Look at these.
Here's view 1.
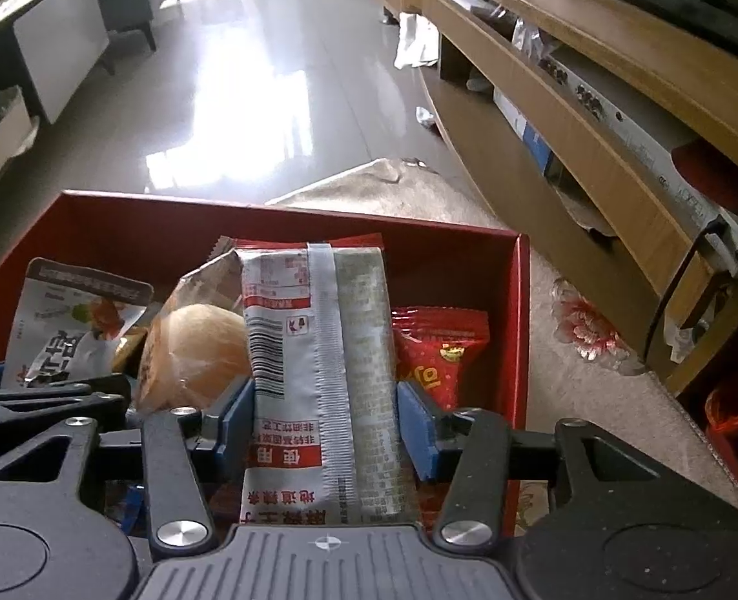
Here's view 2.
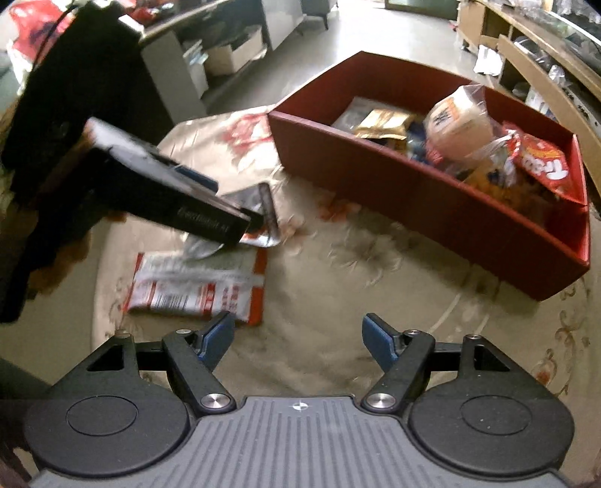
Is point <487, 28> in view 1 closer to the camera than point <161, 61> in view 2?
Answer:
No
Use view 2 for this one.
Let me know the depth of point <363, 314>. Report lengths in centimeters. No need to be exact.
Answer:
Approximately 20 centimeters
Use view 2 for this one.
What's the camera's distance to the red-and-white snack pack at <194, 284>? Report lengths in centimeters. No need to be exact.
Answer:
Approximately 22 centimeters
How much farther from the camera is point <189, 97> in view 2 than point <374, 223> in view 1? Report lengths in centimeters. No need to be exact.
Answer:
31 centimeters
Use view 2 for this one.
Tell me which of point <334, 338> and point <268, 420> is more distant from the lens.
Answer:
Point <334, 338>
